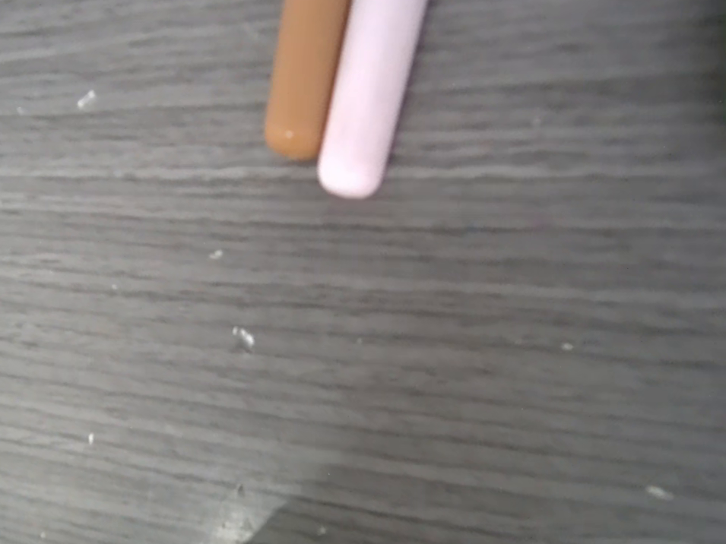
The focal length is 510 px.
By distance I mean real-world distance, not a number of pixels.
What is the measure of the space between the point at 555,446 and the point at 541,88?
5.2cm

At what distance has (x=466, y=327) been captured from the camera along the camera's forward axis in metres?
0.088

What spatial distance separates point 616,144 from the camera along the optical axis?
0.086 metres

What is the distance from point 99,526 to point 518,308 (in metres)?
0.090

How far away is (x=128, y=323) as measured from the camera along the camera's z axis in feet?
0.309

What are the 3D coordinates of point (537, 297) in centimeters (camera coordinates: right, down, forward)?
(2.6, 0.4, 8.7)

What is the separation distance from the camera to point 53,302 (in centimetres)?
9.6

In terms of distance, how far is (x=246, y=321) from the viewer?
92 millimetres

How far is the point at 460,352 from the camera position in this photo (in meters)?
0.088

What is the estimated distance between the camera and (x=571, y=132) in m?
0.087

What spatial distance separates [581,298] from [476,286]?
15mm

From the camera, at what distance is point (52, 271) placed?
0.316ft

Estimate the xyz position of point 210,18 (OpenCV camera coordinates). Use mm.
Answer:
(-28, -42, 93)

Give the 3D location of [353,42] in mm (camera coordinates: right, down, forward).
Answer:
(-2, -31, 82)

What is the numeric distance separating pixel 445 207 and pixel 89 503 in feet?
0.292

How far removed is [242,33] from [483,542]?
0.092 m

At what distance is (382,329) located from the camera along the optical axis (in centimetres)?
8.9

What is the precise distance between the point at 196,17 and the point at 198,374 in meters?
0.061
